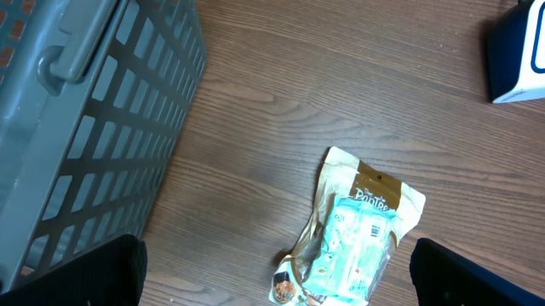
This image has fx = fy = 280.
> Which way should you move, and how far in each direction, so you point directly at the white barcode scanner at (515, 43) in centimetres? No need to be exact.
Translate 30 centimetres to the right and 5 centimetres up.
> In gripper-forward terms, how far away is the white barcode scanner at (515, 43) from the tips in centimetres? No need to be exact.
Roughly 30 centimetres ahead of the tips.
